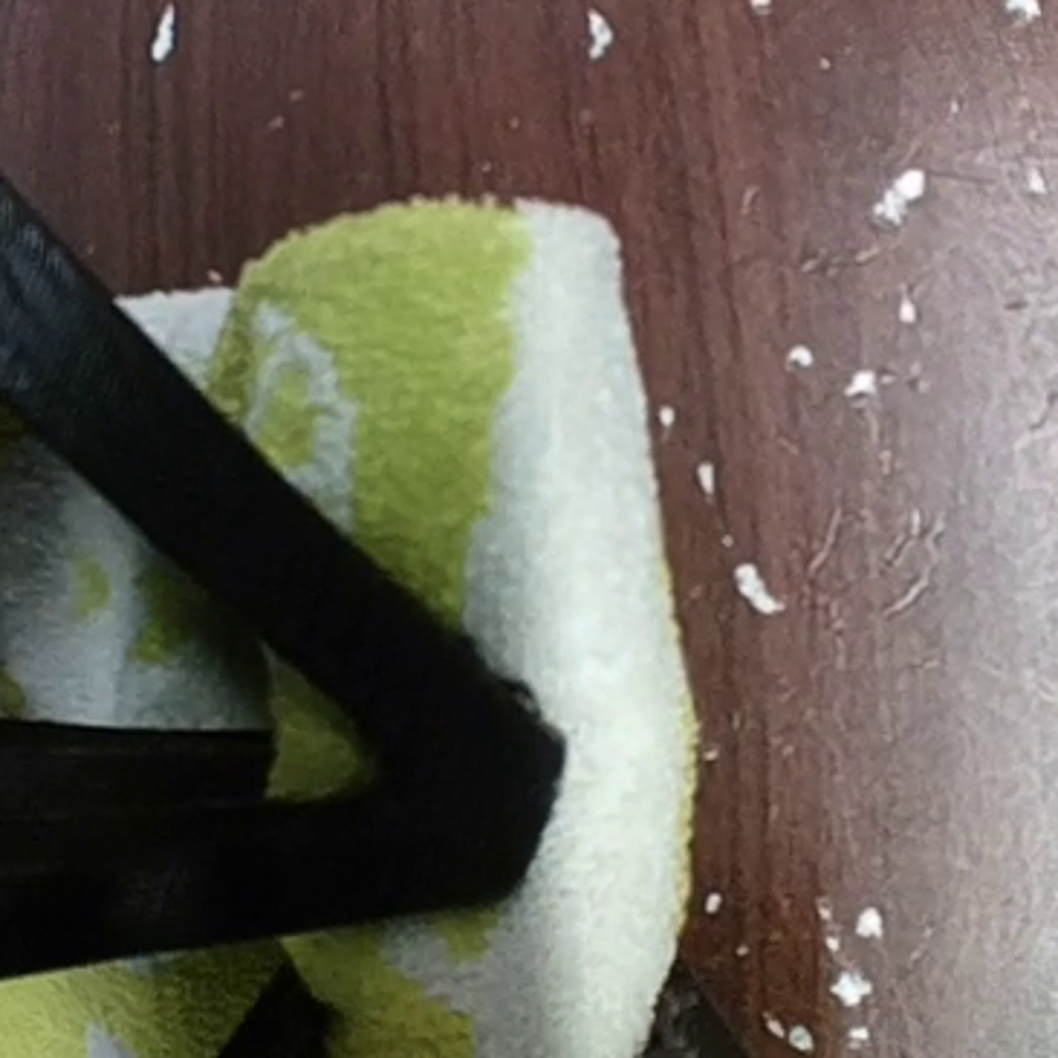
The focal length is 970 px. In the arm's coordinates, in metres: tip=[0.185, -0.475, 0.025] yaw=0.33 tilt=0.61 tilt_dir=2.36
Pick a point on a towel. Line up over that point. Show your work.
Towel: pixel (426, 359)
Going straight down, the gripper lands at: (483, 995)
Gap right in the image ≈ 0.002 m
Gap up in the image ≈ 0.062 m
Image right, in the arm's axes = (cos(yaw), sin(yaw)) = (cos(0.33), sin(0.33)) = (0.946, 0.324)
Image up, in the arm's axes = (-sin(yaw), cos(yaw)) = (-0.324, 0.946)
Move = gap right * image right + gap up * image up = 0.002 * (0.946, 0.324) + 0.062 * (-0.324, 0.946) = (-0.018, 0.059) m
Target = tip + move = (0.185, -0.475) + (-0.018, 0.059) = (0.167, -0.416) m
Distance to move = sqrt((-0.018)^2 + 0.059^2) = 0.062 m
Lined up before the move (within 0.02 m)? 0.062 >= 0.02, so no
